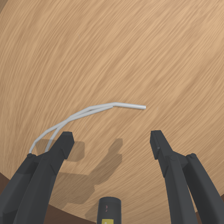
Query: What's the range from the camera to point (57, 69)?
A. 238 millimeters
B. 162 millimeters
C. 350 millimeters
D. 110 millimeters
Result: B. 162 millimeters
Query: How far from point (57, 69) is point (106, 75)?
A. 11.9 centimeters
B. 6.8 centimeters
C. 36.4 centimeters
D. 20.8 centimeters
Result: B. 6.8 centimeters
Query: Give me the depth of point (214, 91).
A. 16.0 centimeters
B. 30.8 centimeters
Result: A. 16.0 centimeters
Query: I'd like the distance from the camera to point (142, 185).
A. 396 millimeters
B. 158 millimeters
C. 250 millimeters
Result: C. 250 millimeters
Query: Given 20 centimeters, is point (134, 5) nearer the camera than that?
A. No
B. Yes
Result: B. Yes
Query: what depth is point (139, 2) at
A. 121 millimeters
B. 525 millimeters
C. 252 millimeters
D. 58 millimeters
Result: A. 121 millimeters
